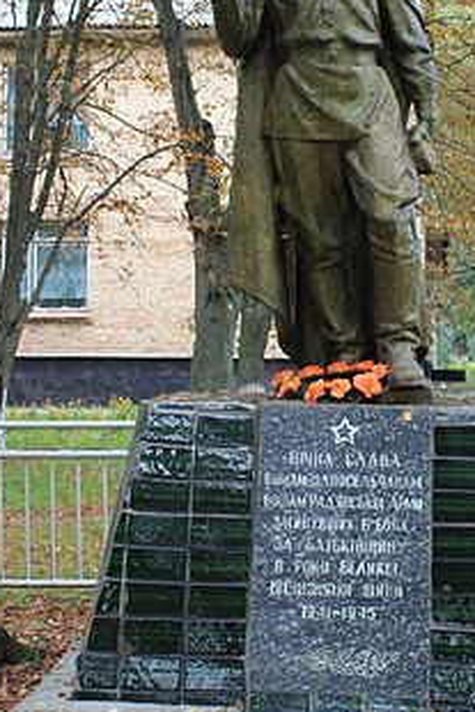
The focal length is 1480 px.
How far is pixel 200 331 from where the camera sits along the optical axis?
13585 mm

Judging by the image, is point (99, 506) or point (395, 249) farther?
point (99, 506)

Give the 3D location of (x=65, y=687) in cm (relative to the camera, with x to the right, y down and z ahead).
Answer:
(-70, 135, 607)

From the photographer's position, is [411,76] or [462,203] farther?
[462,203]

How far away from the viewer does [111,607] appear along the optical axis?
5.75 meters

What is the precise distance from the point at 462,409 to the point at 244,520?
982mm

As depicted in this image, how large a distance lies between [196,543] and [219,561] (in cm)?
12

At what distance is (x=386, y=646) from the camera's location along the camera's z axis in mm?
5563

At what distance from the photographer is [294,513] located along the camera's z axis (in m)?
5.76

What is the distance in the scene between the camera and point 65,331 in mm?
27606

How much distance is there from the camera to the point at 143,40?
17184 millimetres

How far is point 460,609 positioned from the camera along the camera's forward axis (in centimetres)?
560

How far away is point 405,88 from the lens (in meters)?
6.57

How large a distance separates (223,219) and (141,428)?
7780 millimetres

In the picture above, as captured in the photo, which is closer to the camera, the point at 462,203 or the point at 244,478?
the point at 244,478

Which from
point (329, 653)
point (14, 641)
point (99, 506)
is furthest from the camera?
point (99, 506)

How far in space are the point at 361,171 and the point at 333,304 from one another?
671 millimetres

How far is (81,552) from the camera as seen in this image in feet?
35.2

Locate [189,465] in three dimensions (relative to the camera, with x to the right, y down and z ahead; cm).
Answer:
(-19, 43, 590)

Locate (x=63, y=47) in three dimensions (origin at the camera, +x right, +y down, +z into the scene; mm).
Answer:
(-1720, -3051, 14740)

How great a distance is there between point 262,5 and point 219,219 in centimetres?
726

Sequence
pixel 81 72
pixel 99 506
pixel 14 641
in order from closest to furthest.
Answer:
pixel 14 641 < pixel 99 506 < pixel 81 72

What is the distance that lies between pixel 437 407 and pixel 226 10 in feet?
6.19
